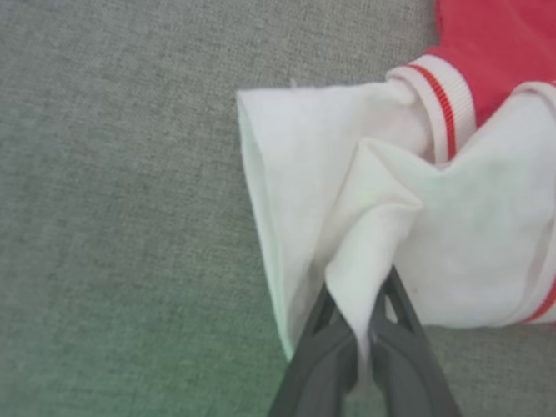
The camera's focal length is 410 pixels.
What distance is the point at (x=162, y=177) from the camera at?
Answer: Approximately 11.3 cm.
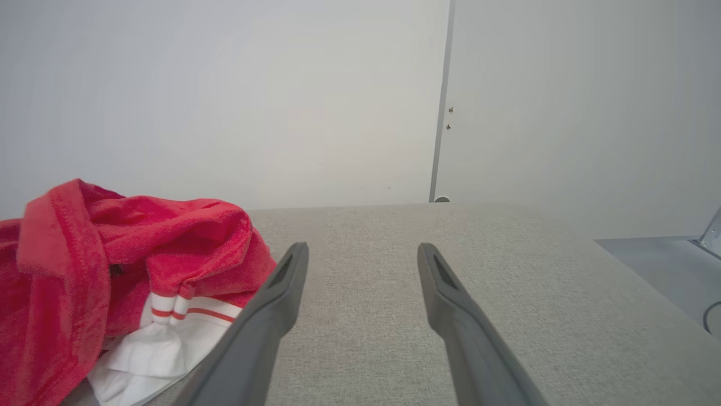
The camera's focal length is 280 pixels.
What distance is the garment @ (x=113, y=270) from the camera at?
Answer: Approximately 18.1 cm.
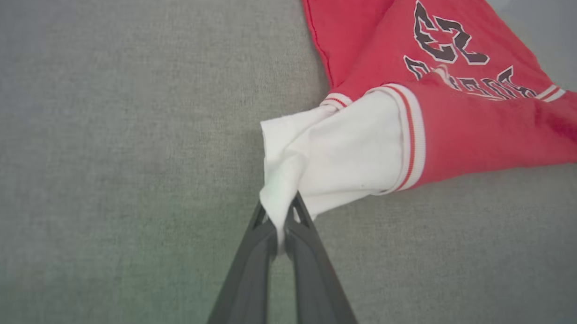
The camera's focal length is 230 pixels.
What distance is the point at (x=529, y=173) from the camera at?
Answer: Approximately 19.5 cm.
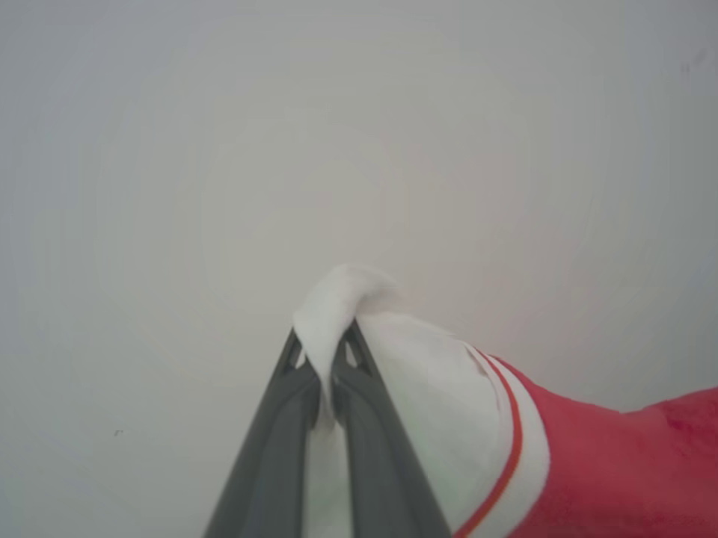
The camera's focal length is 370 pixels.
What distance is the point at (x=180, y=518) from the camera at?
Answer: Approximately 25.6 cm.
